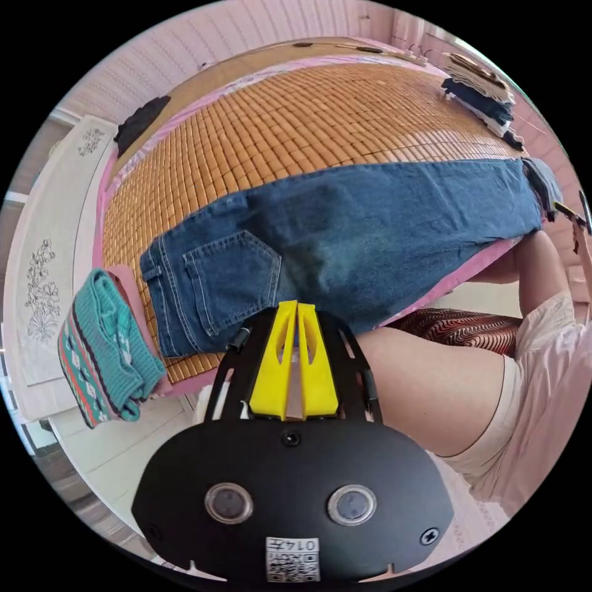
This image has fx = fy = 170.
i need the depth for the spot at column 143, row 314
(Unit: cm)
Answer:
39.1 cm
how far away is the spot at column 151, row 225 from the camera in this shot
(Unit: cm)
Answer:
40.5 cm
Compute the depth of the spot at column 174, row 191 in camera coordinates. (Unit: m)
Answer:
0.384 m
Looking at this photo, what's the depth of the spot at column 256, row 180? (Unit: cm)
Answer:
33.7 cm
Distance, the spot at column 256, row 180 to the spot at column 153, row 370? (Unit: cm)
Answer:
48.6 cm
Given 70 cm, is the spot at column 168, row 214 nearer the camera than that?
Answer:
yes
